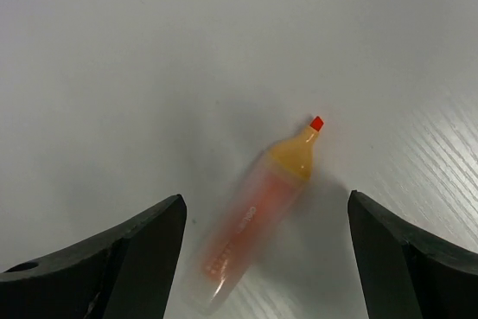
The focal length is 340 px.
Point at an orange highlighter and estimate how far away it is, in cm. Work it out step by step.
Pixel: (275, 181)
Endpoints: (193, 300), (320, 117)
Size in pixels = √((320 − 193)² + (300 − 117)²) = 223 px
True size ≈ 10.8 cm
Distance from the camera = focal length × true size / size in pixels = 340 × 10.8 / 223 = 16.5 cm
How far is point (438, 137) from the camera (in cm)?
15.4
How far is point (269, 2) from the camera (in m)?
0.164
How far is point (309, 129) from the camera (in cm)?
15.8
